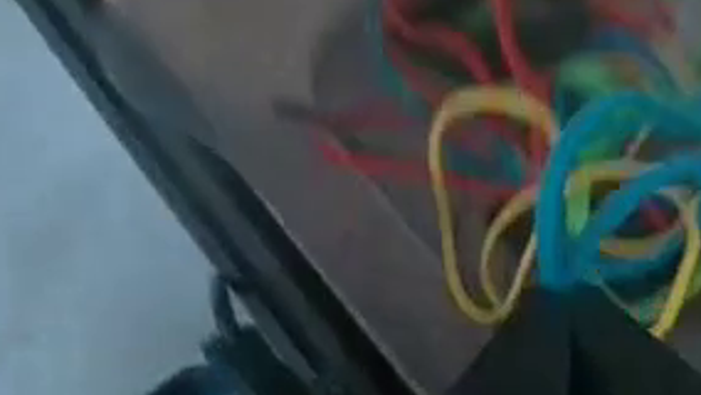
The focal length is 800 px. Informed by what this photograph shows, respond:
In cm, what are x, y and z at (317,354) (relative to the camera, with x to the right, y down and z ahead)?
(-0.9, 4.9, 25.6)

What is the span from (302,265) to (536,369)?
0.191 m

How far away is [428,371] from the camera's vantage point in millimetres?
249

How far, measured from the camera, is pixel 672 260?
0.626 feet

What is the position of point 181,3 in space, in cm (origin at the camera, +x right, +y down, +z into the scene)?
(-5.5, -6.5, 28.1)

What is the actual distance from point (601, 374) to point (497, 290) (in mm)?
152

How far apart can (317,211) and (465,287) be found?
2.16 inches

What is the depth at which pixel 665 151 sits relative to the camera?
0.646 ft

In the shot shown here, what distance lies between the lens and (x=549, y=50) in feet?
0.698

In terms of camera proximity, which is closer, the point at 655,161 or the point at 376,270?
the point at 655,161

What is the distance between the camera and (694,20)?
0.689ft

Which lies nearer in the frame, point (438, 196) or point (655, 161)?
point (655, 161)

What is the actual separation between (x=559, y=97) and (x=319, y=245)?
0.311ft

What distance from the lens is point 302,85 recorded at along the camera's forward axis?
0.859 feet

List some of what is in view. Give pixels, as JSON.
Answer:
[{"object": "blue rubber band", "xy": [642, 181]}]

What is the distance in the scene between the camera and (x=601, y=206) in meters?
0.192

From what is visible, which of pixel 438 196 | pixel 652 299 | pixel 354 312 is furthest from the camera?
pixel 354 312

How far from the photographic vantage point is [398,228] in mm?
250
